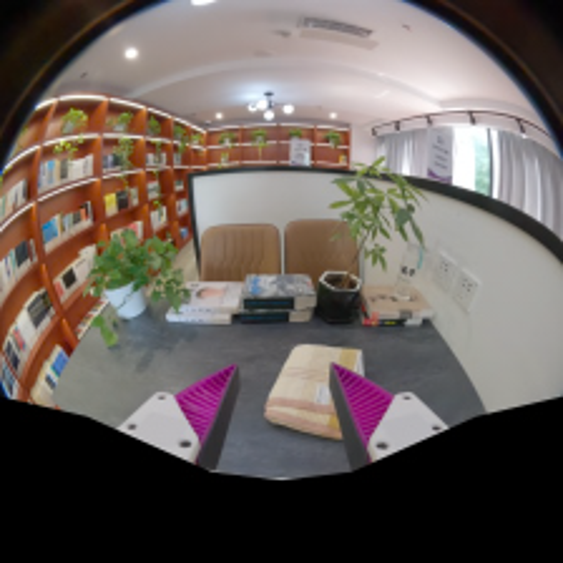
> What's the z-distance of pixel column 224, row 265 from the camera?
About 1.104 m from the camera.
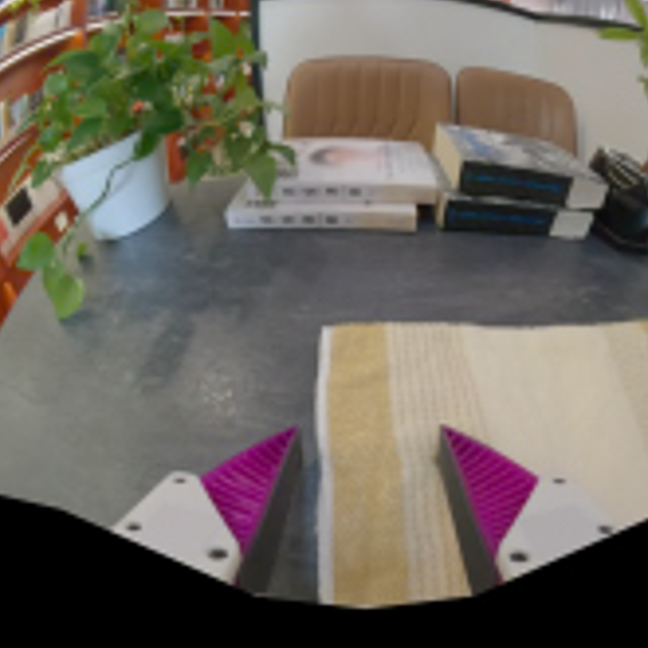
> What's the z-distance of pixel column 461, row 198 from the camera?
About 0.322 m from the camera.
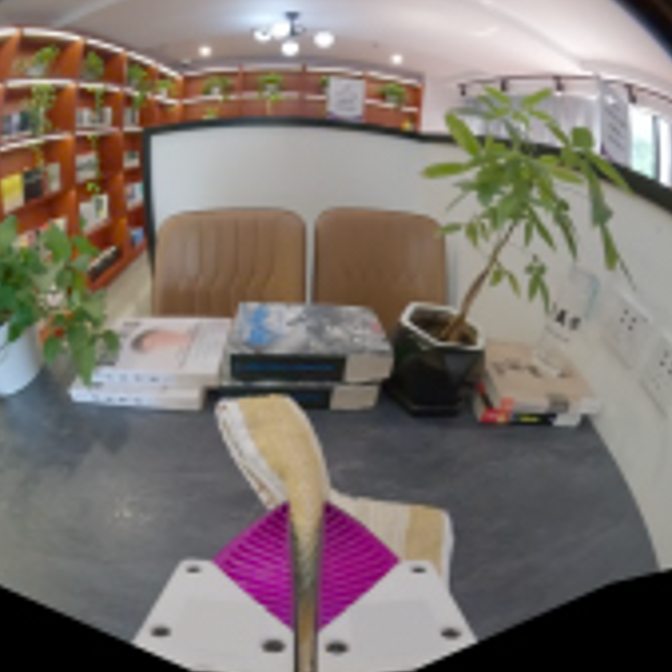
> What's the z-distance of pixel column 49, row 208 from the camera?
About 1.684 m from the camera.
